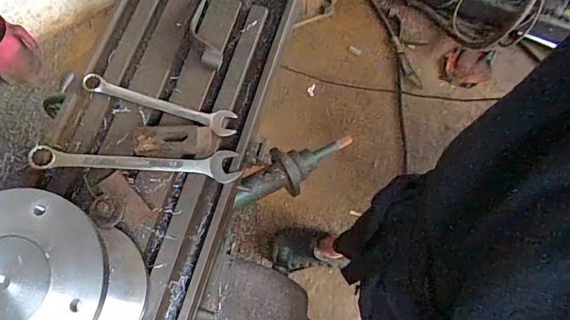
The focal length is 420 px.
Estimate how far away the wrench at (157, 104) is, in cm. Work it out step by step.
Opposite edges: (83, 89), (236, 130)
Actual span parallel to the image plane ≈ 21.8 cm
Span in the image = √((236 - 83)² + (130 - 89)²) = 158 px
Distance = focal length · actual span / span in the image = 420 · 21.8 / 158 = 57.9 cm
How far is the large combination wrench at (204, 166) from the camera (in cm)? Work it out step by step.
Opposite edges: (28, 165), (242, 171)
Actual span parallel to the image plane ≈ 28.1 cm
Span in the image = √((242 - 28)² + (171 - 165)²) = 214 px
Distance = focal length · actual span / span in the image = 420 · 28.1 / 214 = 55.1 cm
